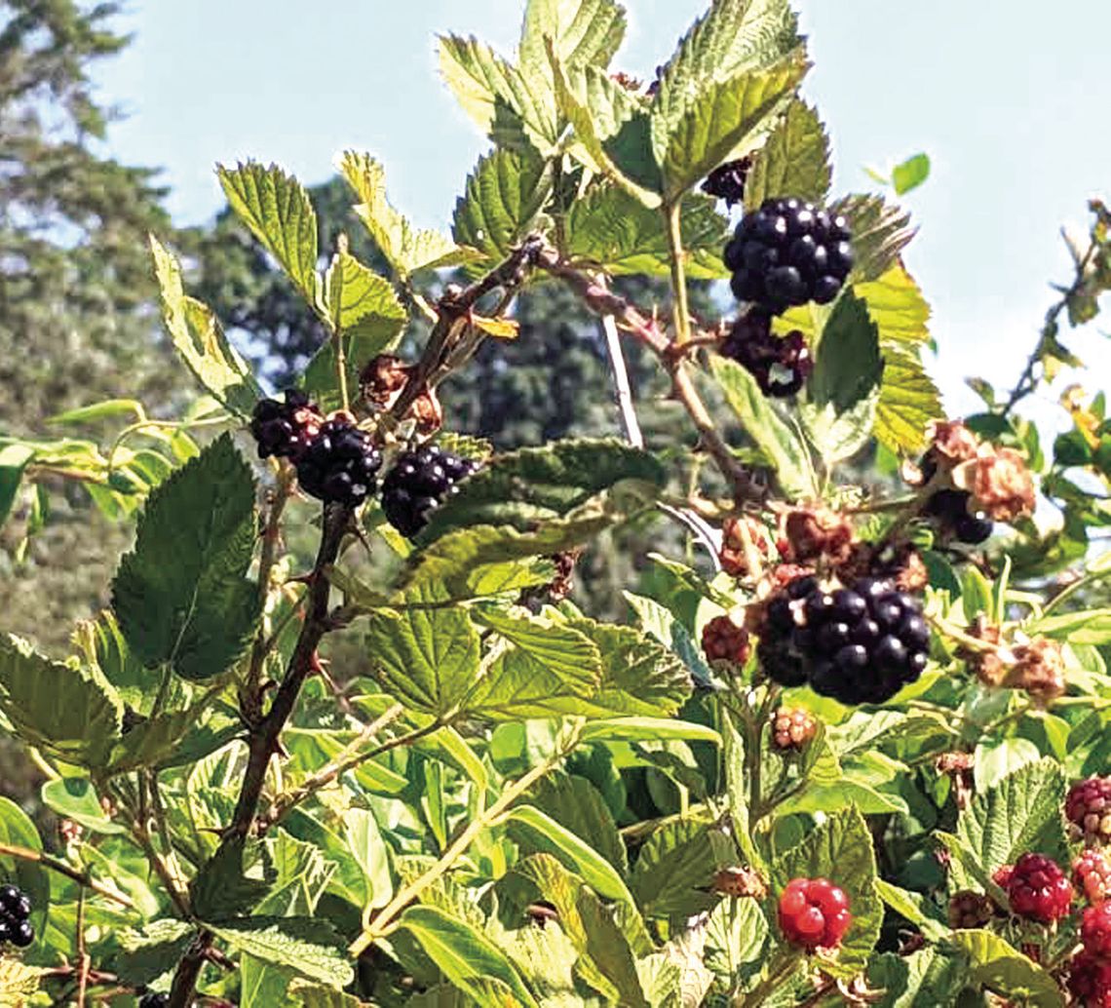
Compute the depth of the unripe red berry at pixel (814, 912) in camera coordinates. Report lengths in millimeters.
489
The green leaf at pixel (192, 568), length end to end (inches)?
1.7
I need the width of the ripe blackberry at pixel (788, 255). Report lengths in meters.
0.017
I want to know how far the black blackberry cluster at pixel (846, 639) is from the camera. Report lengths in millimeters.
391
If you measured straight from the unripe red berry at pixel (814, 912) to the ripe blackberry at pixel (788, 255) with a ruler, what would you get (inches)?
5.5
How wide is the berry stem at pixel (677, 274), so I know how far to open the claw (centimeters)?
0.2
